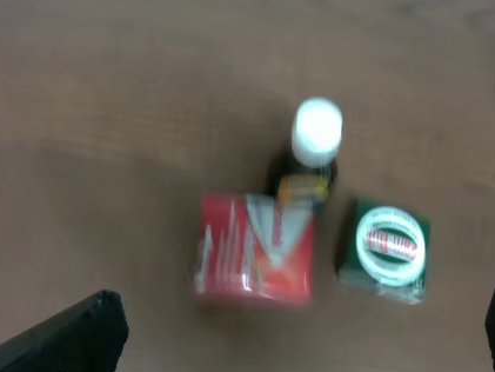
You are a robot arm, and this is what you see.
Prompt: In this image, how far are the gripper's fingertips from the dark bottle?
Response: I estimate 17 centimetres.

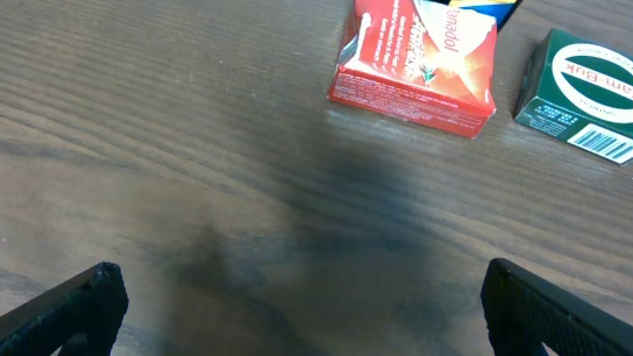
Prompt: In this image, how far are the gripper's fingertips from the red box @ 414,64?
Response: I estimate 15 centimetres.

